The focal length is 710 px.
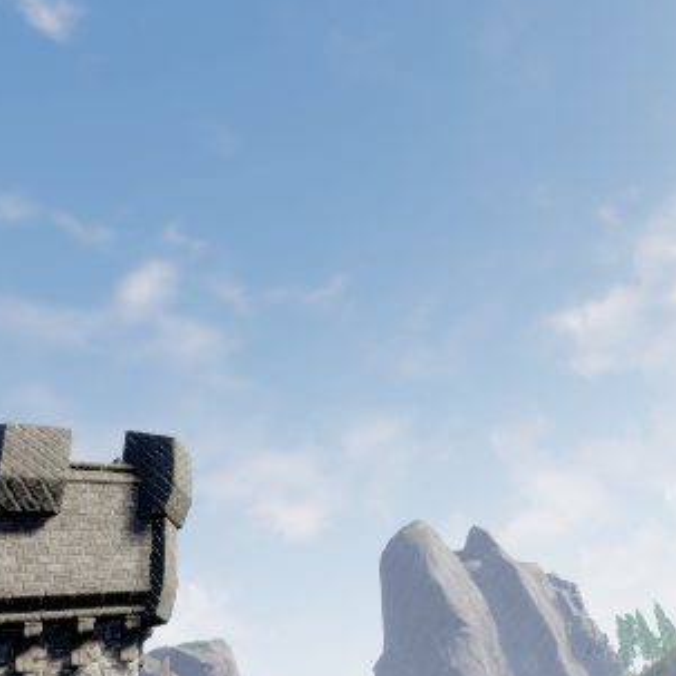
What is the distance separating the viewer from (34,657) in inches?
672

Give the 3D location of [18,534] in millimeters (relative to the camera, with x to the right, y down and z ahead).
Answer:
(-6140, 3614, 17483)

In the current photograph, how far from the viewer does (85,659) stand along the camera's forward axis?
1740 centimetres

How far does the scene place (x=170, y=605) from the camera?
18913 millimetres

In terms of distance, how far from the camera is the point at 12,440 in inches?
697

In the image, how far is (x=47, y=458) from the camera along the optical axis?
58.9ft

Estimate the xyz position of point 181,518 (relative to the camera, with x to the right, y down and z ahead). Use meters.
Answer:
(-3.43, 4.03, 19.98)

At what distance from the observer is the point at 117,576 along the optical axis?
59.7ft

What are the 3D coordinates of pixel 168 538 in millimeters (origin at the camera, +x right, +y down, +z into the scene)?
(-3554, 4284, 19151)

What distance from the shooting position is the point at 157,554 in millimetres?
18793

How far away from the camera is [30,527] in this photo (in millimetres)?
17657

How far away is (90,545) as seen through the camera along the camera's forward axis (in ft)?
59.6
